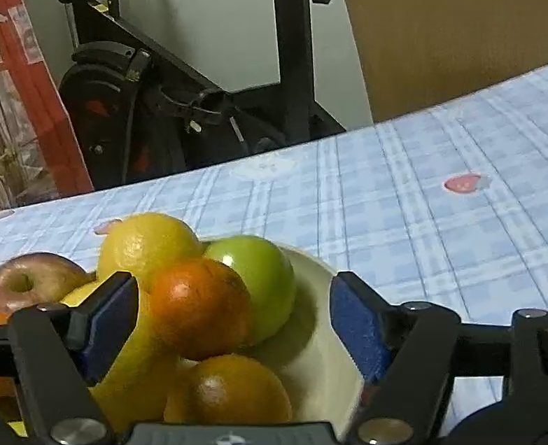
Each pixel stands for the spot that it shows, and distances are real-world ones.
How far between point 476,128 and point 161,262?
0.27 m

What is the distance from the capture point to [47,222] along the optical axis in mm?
445

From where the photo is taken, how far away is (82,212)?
1.475 feet

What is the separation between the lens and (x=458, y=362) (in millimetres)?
88

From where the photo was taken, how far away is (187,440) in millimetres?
59

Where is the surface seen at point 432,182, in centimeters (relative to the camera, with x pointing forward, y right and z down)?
(32.8, 10.3, -2.4)

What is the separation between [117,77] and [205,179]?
84.3 centimetres

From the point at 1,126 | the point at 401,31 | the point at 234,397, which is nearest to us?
the point at 234,397

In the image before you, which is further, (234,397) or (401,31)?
(401,31)

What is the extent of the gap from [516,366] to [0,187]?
1.21 m

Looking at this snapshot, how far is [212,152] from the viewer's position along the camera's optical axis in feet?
3.95

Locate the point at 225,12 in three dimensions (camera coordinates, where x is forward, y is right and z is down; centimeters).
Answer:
(130.8, -12.4, -55.7)

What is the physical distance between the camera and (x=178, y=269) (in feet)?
0.63

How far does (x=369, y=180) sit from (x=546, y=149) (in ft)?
0.41

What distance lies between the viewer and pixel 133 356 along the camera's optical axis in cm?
17.9

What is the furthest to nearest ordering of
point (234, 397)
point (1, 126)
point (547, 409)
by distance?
point (1, 126)
point (234, 397)
point (547, 409)

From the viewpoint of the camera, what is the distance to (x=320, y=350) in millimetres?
208

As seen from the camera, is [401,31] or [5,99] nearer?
[401,31]

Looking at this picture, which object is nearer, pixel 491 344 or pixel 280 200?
pixel 491 344

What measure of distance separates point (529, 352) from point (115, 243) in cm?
20.8

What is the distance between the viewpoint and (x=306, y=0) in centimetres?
89.5

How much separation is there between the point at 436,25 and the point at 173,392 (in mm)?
454

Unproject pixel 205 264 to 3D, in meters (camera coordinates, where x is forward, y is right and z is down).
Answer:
(0.191, -0.025, 0.016)
